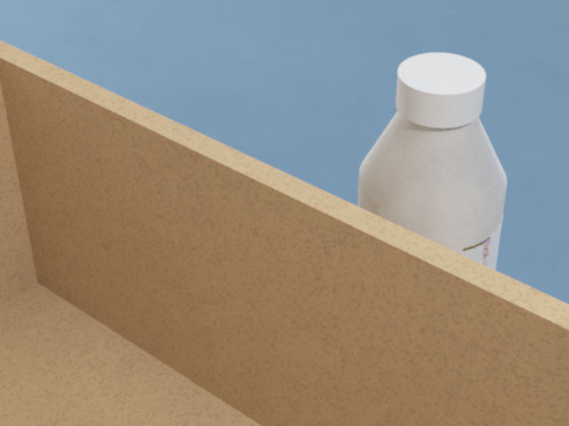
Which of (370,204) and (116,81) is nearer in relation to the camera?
(370,204)

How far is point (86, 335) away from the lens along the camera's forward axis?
462mm

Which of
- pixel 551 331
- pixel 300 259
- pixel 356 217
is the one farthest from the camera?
pixel 300 259

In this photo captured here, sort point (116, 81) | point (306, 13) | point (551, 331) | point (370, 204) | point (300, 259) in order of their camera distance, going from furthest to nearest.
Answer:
point (306, 13)
point (116, 81)
point (370, 204)
point (300, 259)
point (551, 331)

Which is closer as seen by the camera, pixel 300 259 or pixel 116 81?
pixel 300 259

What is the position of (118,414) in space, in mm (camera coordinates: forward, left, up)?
(425, 66, -80)

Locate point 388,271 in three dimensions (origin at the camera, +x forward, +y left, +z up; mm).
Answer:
(328, -32, -18)

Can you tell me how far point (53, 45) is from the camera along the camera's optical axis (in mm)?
692

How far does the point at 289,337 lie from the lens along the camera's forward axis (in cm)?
37.9

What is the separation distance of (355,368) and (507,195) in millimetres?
218

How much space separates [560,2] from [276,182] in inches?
17.94

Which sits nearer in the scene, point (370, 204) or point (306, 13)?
point (370, 204)

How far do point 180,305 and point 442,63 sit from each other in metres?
0.14

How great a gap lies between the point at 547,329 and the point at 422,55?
0.402ft

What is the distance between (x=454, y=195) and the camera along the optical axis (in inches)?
14.53

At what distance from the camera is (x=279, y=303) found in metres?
0.37

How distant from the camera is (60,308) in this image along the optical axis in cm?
47.7

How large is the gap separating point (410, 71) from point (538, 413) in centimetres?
12.5

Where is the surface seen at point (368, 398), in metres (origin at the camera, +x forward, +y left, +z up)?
(0.365, -0.029, -0.064)

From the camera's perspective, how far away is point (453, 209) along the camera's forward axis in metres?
0.37

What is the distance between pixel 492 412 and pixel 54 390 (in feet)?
0.63

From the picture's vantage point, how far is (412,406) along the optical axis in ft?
1.15

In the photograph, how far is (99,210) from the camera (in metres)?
0.43
